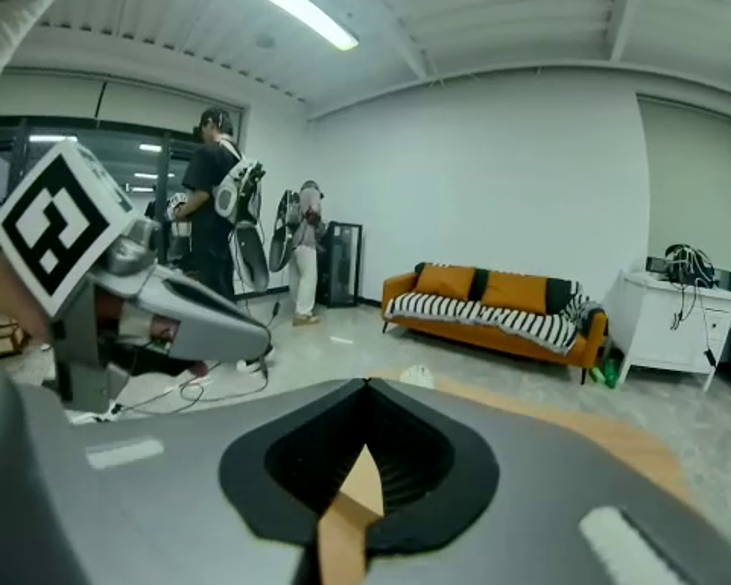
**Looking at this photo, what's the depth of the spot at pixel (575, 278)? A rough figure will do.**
The spot at pixel (575, 278) sits about 154 cm away.

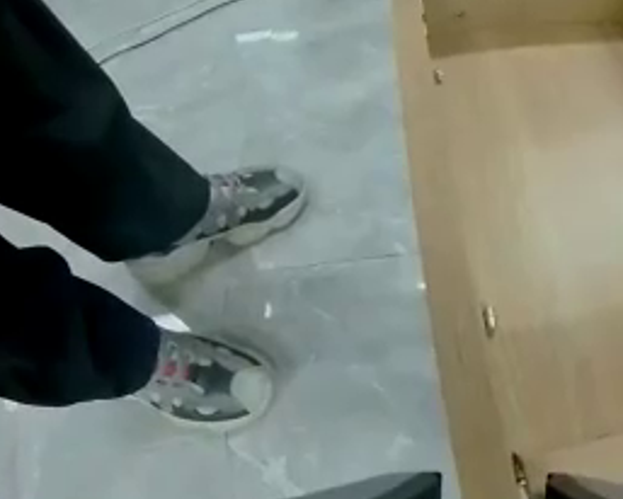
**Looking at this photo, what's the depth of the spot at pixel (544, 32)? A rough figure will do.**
The spot at pixel (544, 32) sits about 24 cm away.

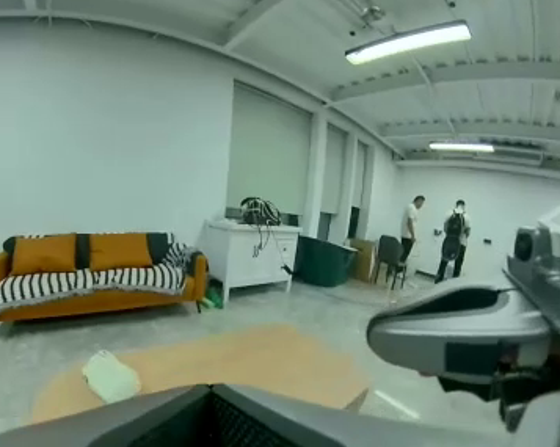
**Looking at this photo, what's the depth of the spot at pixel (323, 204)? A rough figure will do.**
The spot at pixel (323, 204) sits about 401 cm away.

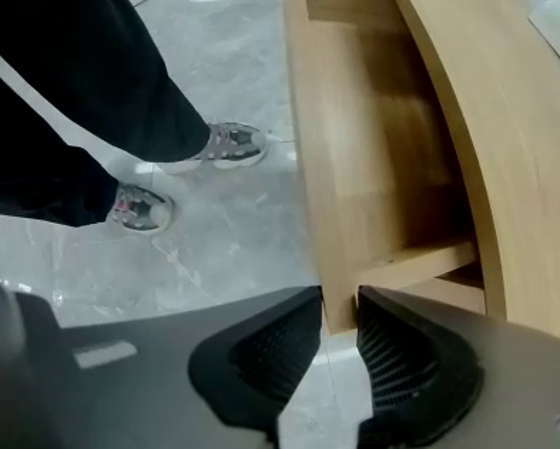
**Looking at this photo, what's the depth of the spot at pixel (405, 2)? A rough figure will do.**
The spot at pixel (405, 2) sits about 9 cm away.

